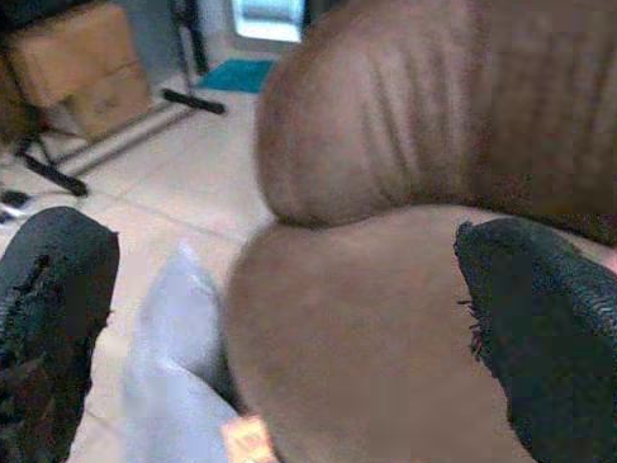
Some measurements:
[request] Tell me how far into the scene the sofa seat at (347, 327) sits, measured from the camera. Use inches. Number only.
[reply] 24.1
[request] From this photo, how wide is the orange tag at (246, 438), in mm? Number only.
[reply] 46
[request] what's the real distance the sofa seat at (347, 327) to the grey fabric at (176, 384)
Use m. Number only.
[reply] 0.216
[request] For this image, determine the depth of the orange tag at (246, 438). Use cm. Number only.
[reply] 53.7
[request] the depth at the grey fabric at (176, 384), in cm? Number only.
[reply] 61.5
